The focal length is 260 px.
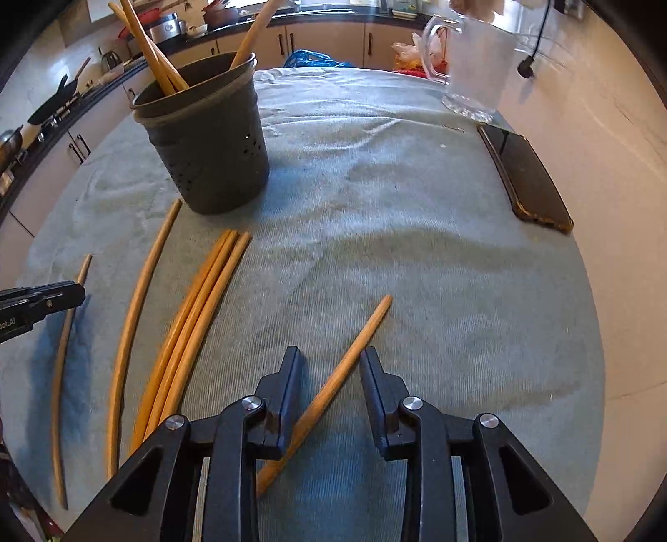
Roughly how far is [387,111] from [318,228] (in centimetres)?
19.3

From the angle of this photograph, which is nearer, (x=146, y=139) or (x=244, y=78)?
(x=244, y=78)

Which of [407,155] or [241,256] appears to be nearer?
[241,256]

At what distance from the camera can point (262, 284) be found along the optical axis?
146 millimetres

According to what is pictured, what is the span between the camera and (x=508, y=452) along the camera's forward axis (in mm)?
47

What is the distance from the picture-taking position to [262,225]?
0.17 meters

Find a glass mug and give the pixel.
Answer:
(475,70)

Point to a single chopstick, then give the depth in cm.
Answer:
(138, 300), 13.8 cm

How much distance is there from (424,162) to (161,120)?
0.20m

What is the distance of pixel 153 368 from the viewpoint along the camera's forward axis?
0.403 ft

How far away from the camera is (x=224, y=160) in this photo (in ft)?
0.44

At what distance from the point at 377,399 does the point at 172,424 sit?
0.231 ft

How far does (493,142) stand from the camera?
0.21 m

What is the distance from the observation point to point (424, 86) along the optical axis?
28.8 centimetres

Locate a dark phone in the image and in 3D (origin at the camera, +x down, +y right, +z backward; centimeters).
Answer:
(530, 179), at (-11.2, 20.7, -18.5)

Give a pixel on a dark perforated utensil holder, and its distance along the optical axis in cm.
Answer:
(208, 141), 11.7 cm

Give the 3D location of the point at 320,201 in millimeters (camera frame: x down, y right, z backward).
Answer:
(-61, -6, -174)

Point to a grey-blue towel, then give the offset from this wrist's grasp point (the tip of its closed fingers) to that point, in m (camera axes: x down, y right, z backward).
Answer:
(417,271), offset (-0.046, 0.052, -0.020)

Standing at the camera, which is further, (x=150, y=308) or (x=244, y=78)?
(x=150, y=308)

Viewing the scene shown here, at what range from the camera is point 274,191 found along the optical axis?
18.0cm

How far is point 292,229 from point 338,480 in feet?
0.49

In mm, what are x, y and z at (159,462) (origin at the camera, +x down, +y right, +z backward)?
(53, -52, -51)
